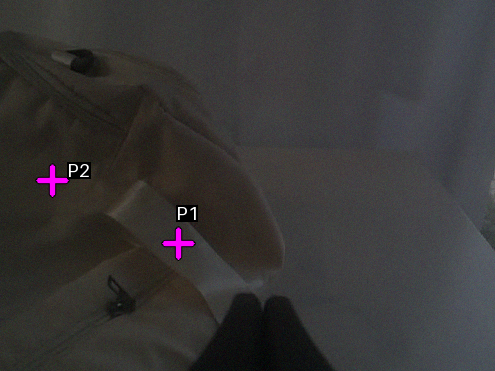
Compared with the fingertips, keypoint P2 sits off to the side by 153 millimetres to the left.
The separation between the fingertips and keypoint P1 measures 222 millimetres.
